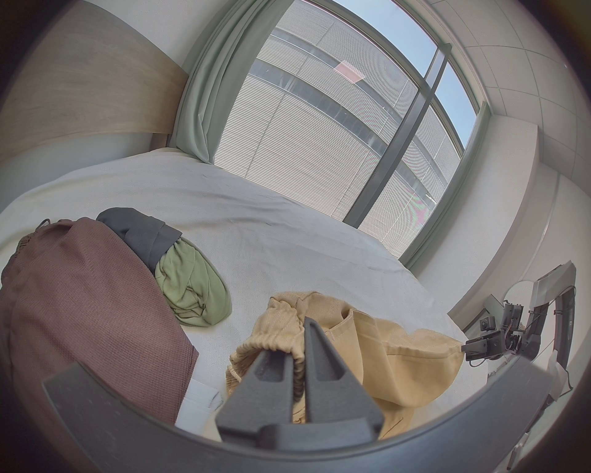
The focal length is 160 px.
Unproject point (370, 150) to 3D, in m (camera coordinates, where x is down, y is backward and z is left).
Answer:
(-0.774, -1.232, -0.671)

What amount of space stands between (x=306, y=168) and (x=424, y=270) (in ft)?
5.98

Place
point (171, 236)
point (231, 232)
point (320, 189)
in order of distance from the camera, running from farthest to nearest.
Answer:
point (320, 189) → point (231, 232) → point (171, 236)

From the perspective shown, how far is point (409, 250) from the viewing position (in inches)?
66.15

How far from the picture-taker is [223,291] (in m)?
0.22

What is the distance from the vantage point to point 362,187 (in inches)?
55.36

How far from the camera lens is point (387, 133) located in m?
1.18

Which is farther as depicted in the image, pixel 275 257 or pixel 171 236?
pixel 275 257

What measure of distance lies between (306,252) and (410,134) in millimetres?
1485

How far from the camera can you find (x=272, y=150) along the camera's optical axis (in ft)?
3.45

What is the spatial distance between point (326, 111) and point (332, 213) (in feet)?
2.87

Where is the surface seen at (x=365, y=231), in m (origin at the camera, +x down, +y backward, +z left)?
(-0.059, -1.517, -0.701)

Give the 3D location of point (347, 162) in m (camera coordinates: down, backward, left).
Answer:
(-0.638, -1.244, -0.450)

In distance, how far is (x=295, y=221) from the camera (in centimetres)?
72.9

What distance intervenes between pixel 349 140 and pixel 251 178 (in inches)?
33.51

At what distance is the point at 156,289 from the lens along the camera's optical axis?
6.08 inches

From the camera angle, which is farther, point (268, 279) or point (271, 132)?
point (271, 132)

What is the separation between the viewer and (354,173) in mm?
1317

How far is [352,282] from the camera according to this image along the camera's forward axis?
0.49 meters

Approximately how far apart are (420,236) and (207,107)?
2318 mm

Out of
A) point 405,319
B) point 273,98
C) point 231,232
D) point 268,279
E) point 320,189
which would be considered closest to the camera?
point 268,279

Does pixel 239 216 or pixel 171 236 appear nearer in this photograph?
pixel 171 236

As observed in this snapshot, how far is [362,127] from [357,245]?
3.313 feet
